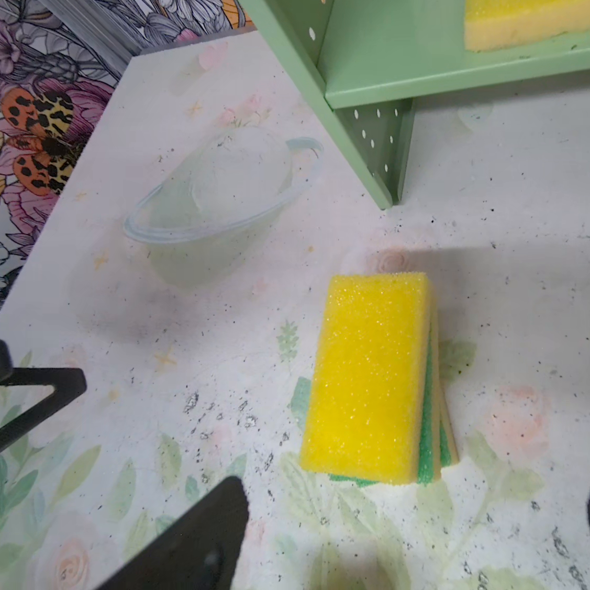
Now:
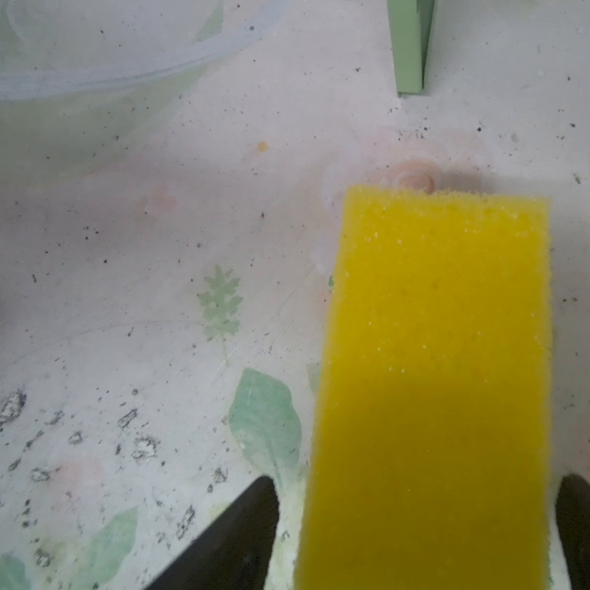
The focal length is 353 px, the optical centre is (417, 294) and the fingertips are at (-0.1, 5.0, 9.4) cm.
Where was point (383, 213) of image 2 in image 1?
[345, 288]
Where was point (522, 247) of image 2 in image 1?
[408, 299]
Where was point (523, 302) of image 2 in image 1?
[406, 329]
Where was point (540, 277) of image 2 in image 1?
[415, 315]
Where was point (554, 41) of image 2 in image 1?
[482, 155]
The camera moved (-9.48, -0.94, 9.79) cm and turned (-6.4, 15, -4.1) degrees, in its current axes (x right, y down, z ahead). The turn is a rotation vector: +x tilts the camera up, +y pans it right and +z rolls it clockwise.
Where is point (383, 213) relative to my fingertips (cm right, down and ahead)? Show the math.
Match in image 1: (345, 288)
Lens distortion: small
With the camera's turn undone = (345, 288) rotated by (6.4, -15, 4.1) degrees = (242, 236)
Parallax in x = 242 - 383 = -141 px
Pixels from centre = 242 - 417 = -175 px
Depth = (focal length * move right - pixels from centre * move ahead) / parallax = (353 * (-9.48) - (-175) * 9.79) / (-141) = (-3346.44 - (-1713.25)) / (-141) = -1633.19 / (-141) = 11.6 cm
Right of the camera: about -1.1 cm
Down from the camera: about -2.5 cm
From the fingertips = (right, down, depth) - fingertips = (-1.1, -2.5, 11.6) - (-0.1, 5.0, 9.4) = (-1.0, -7.5, 2.2) cm
Would the fingertips close on that exact spot? no
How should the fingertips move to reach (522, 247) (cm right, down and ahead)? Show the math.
Match in image 1: (408, 299)
Lens distortion: small
With the camera's turn undone = (408, 299) rotated by (6.4, -15, 4.1) degrees = (314, 255)
Parallax in x = 314 - 522 = -208 px
Pixels from centre = 314 - 417 = -103 px
Depth = (focal length * move right - pixels from centre * move ahead) / parallax = (353 * (-9.48) - (-103) * 9.79) / (-208) = (-3346.44 - (-1008.37)) / (-208) = -2338.07 / (-208) = 11.2 cm
Right of the camera = (x - centre x) * depth / focal length = (522 - 417) * 11.2 / 353 = 3.3 cm
Down from the camera = (y - centre y) * depth / focal length = (247 - 294) * 11.2 / 353 = -1.5 cm
From the fingertips = (right, down, depth) - fingertips = (3.3, -1.5, 11.2) - (-0.1, 5.0, 9.4) = (3.4, -6.5, 1.8) cm
Would the fingertips close on that exact spot? no
